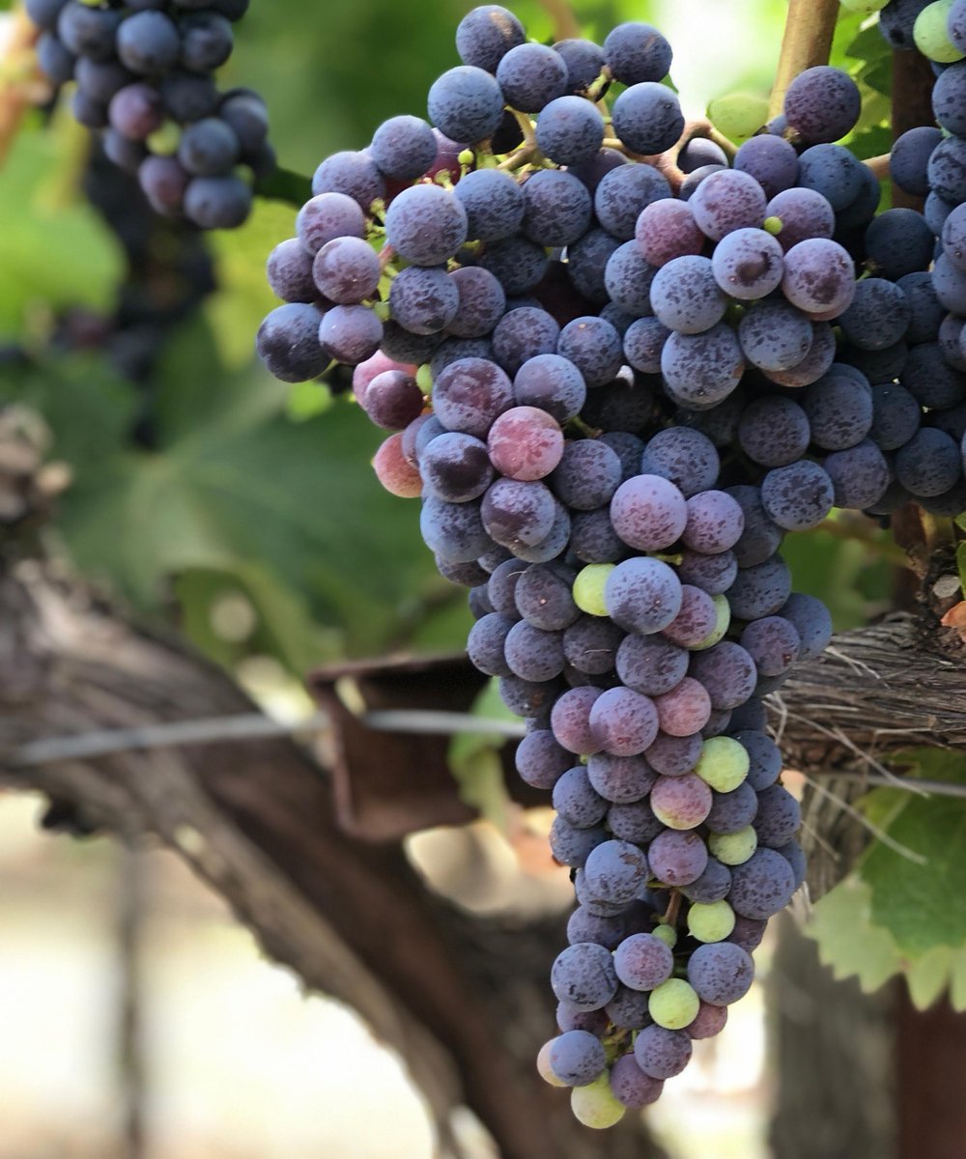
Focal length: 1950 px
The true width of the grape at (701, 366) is 0.014 m.
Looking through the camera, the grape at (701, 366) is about 0.309 m away.
